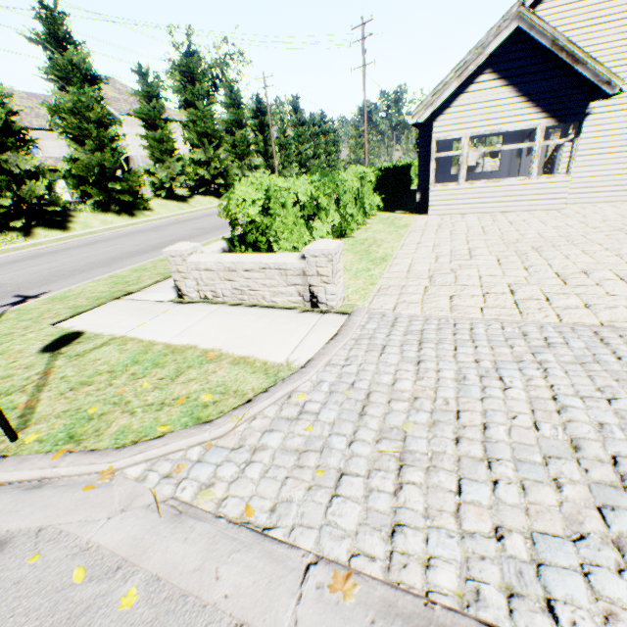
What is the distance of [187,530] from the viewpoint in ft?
6.14

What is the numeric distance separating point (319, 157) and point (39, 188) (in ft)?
144

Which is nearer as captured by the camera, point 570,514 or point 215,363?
point 570,514

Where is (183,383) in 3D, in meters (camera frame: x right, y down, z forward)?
(-1.29, 0.70, 3.13)

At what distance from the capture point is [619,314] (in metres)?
3.72

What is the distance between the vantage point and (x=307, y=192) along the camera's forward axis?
6.20 m

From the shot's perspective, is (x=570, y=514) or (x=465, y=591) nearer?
(x=465, y=591)

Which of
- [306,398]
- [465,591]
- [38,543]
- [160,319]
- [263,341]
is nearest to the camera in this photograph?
[465,591]

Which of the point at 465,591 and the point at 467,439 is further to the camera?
the point at 467,439

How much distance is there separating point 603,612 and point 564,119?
40.2 ft

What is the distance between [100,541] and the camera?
1862 mm

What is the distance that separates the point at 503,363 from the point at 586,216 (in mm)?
9080

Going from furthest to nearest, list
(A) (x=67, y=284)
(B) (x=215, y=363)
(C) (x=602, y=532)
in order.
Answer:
(A) (x=67, y=284), (B) (x=215, y=363), (C) (x=602, y=532)

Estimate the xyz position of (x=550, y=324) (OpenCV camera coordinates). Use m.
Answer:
(2.75, 0.13, 3.65)

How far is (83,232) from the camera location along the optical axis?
56.9ft

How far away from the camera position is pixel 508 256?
20.5 ft

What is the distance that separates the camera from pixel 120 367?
3.53 m

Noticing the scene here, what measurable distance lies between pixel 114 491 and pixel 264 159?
42.1 m

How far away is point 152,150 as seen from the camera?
24.3 meters

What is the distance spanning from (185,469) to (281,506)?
803mm

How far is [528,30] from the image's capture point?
27.7 ft

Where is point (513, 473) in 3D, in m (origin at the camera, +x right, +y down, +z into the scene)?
(1.26, 1.01, 1.97)

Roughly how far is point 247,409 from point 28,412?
83.5 inches
